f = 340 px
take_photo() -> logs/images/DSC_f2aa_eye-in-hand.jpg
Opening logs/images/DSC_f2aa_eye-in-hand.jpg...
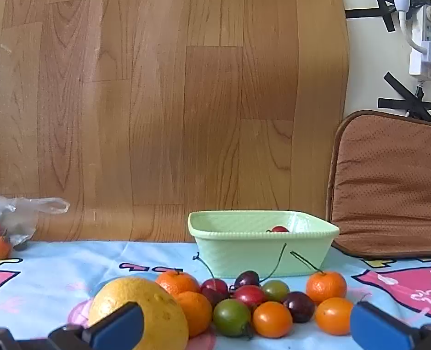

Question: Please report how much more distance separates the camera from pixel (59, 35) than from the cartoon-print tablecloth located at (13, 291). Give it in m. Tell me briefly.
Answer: Close to 0.226 meters.

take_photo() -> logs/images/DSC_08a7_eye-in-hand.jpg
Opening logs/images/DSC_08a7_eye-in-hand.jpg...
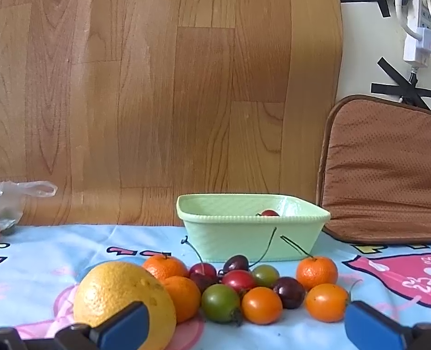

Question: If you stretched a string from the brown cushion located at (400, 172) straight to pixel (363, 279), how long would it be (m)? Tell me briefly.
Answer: About 0.338 meters.

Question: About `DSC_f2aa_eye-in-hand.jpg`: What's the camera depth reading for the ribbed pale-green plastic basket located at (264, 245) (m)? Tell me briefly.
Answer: 0.354 meters.

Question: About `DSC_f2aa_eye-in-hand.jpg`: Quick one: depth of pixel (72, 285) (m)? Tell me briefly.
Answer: Estimated at 0.330 meters.

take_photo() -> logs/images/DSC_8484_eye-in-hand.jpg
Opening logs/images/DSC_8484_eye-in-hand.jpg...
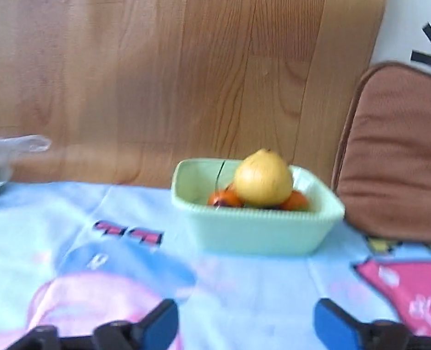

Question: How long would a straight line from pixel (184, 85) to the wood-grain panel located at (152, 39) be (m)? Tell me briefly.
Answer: Roughly 0.082 meters in a straight line.

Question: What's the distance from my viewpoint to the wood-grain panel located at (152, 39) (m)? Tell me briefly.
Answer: 0.445 meters, roughly.

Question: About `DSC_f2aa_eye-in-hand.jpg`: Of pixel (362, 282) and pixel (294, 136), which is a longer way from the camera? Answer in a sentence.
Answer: Pixel (294, 136) is the farther one.

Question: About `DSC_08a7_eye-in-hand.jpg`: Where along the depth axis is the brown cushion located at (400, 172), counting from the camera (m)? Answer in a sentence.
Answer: The camera is 0.567 meters from the brown cushion located at (400, 172).

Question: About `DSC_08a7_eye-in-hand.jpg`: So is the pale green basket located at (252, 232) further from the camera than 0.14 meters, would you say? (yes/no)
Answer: Yes

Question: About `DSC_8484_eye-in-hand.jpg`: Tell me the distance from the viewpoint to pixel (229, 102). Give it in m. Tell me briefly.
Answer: Roughly 0.490 meters from the viewpoint.

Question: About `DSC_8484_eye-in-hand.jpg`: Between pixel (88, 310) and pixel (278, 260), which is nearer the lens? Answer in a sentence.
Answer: Pixel (88, 310) is closer.

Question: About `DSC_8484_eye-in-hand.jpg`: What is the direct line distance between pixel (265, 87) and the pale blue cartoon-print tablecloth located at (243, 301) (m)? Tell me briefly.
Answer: Approximately 0.317 meters.

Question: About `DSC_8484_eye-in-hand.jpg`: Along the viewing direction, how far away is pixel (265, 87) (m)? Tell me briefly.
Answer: Estimated at 0.479 meters.

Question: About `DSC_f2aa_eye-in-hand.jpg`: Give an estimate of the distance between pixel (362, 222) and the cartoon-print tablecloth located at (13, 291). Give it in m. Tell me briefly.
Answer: About 0.543 meters apart.

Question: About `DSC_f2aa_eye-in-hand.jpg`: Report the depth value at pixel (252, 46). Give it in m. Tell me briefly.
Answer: Roughly 0.531 meters from the viewpoint.

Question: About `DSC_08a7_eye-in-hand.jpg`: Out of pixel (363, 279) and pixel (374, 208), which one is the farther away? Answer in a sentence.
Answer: Pixel (374, 208) is more distant.

